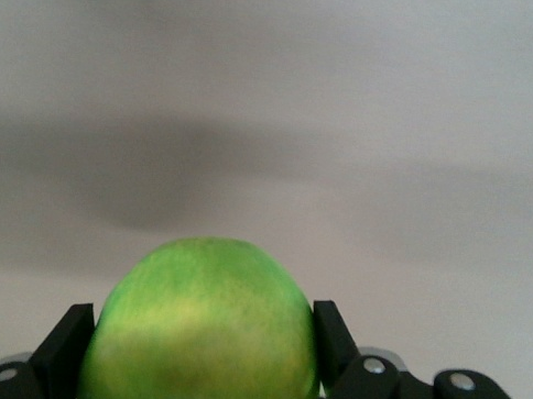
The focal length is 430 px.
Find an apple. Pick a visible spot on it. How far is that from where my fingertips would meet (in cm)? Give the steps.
Where the fingertips would meet: pixel (203, 313), depth ≈ 16.4 cm
Apple: pixel (203, 337), depth ≈ 11.6 cm
Ahead = object depth − fingertip depth = 11.6 − 16.4 = -4.8 cm
Right of the fingertips ≈ 0.3 cm
Down from the fingertips ≈ -1.1 cm
Distance = √(ahead² + right² + down²) = √((-4.8)² + 0.3² + (-1.1)²) = 4.9 cm
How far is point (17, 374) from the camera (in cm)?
10.6
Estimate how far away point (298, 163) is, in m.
0.282
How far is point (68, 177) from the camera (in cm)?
30.1
